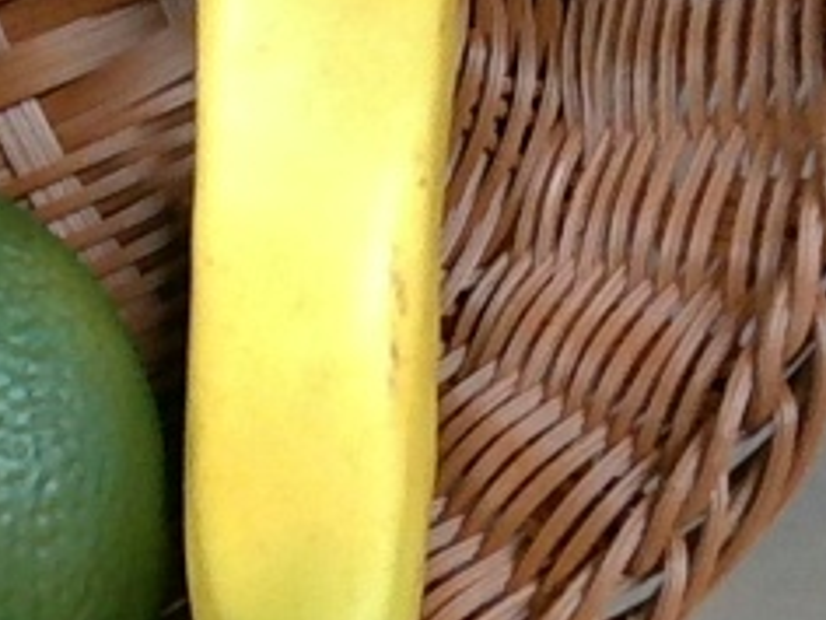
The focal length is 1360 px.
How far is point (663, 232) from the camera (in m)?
0.197
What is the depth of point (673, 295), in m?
0.192
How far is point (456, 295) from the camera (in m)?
0.220
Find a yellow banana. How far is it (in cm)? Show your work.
Location: (316, 169)
Edge pixels: (190, 236), (439, 240)
Size in the image = sqrt((439 - 190)**2 + (240 - 236)**2) = 249 px
Real size ~ 3.3 cm
Depth = focal length * real size / size in the image = 1360 * 3.3 / 249 = 18.0 cm
